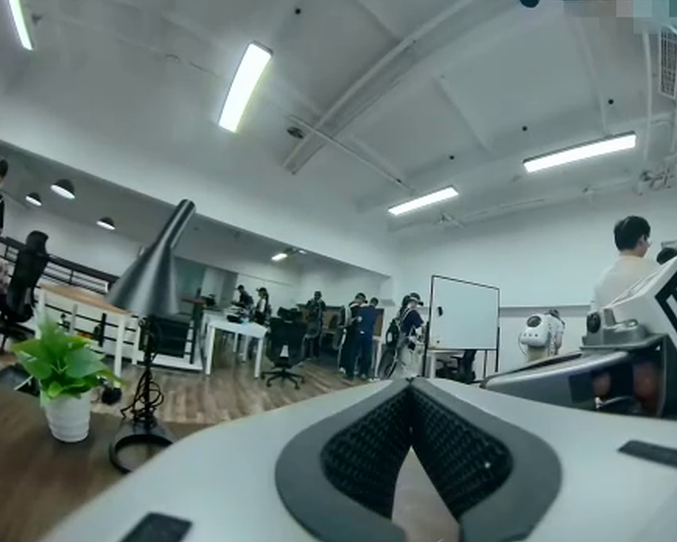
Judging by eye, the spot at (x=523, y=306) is two hundred seventy-five centimetres from the camera.
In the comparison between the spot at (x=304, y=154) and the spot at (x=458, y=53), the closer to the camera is the spot at (x=458, y=53).
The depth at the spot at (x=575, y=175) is one hundred ninety-six centimetres.
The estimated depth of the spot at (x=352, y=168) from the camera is three hundred seventy-three centimetres.
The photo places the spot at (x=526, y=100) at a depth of one hundred sixty-one centimetres.
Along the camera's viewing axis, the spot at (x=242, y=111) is two hundred twelve centimetres out.
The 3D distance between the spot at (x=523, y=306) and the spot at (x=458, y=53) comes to three hundred thirty-five centimetres.
